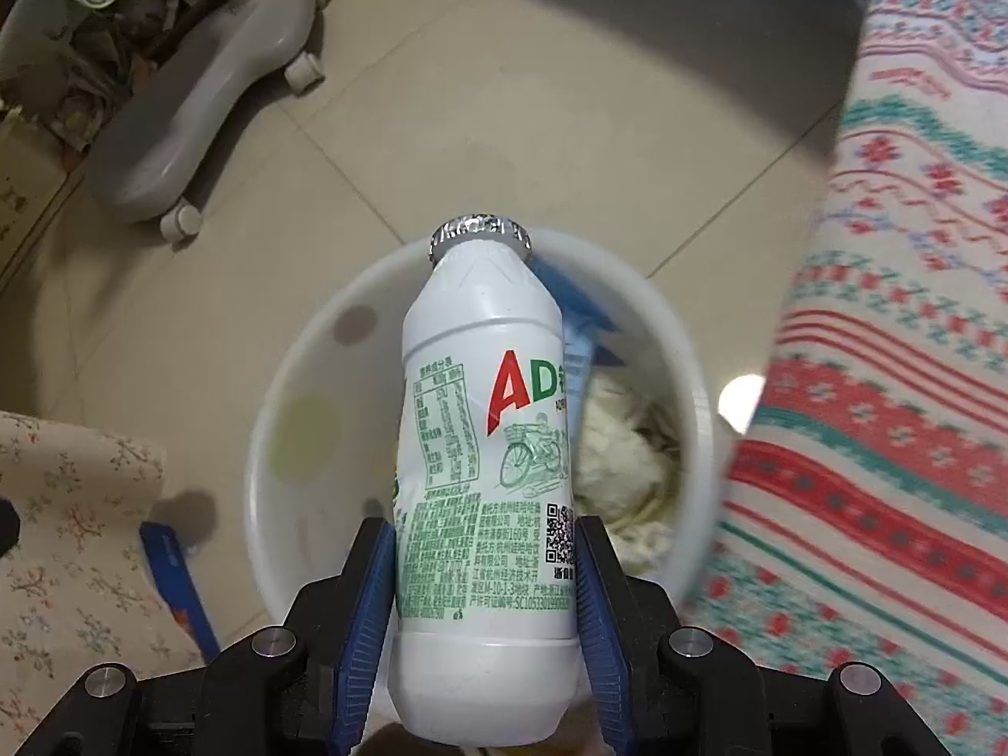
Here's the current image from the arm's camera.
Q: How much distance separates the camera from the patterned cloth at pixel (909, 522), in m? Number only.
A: 0.106
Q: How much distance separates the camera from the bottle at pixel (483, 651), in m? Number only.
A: 0.087
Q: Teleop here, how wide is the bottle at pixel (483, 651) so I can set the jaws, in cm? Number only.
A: 3.7
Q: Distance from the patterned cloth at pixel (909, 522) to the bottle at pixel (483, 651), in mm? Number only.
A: 122
